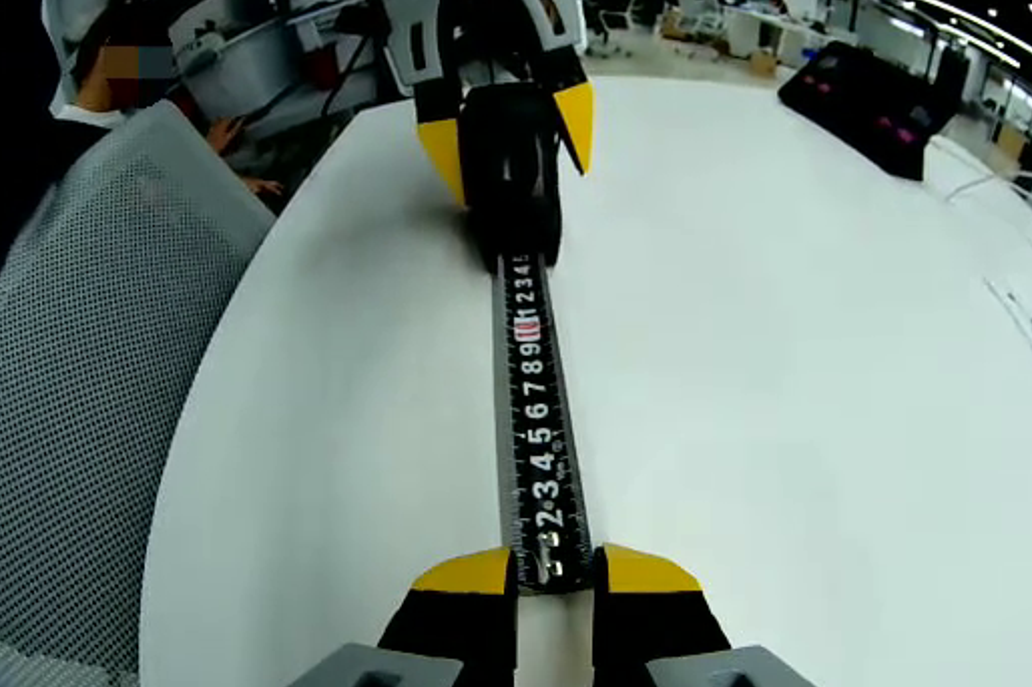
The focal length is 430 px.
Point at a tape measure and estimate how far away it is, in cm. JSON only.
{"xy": [549, 541], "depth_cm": 11.8}
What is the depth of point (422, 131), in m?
0.20
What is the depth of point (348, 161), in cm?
34.1
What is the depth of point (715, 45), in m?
3.30
